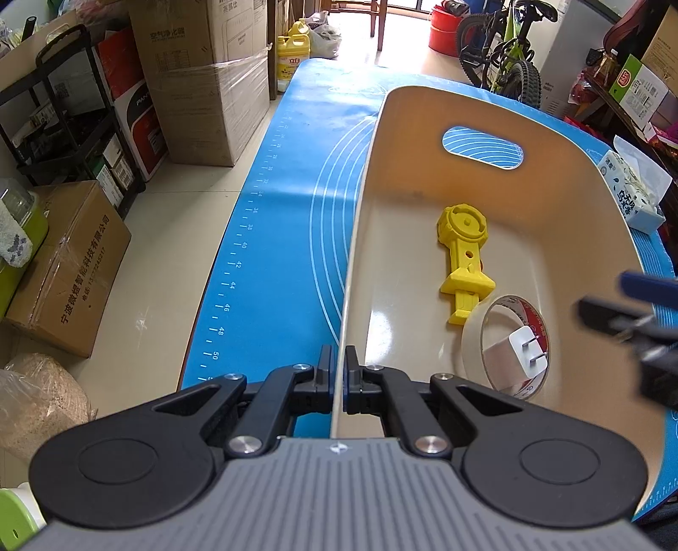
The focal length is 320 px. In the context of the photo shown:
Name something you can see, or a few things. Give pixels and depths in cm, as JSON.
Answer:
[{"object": "blue mat", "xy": [288, 212], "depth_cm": 28.9}, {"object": "bicycle", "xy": [509, 55], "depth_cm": 70.2}, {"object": "tape roll", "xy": [470, 339], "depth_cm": 20.3}, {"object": "yellow toy", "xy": [464, 259], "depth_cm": 25.0}]

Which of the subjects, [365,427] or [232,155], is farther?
[232,155]

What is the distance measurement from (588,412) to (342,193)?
0.967 ft

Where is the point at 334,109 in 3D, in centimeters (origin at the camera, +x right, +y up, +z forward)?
(-0.7, 22.2, 37.6)

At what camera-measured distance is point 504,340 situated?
0.634 feet

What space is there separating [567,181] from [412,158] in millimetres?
153

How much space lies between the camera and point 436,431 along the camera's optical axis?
0.06 meters

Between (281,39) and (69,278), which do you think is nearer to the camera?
(69,278)

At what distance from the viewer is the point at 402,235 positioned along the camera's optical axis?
0.28 m

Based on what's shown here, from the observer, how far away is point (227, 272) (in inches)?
10.02

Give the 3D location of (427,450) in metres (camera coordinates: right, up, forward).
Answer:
(0.018, -0.035, 0.056)

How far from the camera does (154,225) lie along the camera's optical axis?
80.5 centimetres

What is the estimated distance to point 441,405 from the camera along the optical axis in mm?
79

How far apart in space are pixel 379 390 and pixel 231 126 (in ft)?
3.12

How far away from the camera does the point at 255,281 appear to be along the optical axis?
0.25m

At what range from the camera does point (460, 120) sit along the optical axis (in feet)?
0.75

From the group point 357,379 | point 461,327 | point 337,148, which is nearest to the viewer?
point 357,379

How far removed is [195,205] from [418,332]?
82.4cm
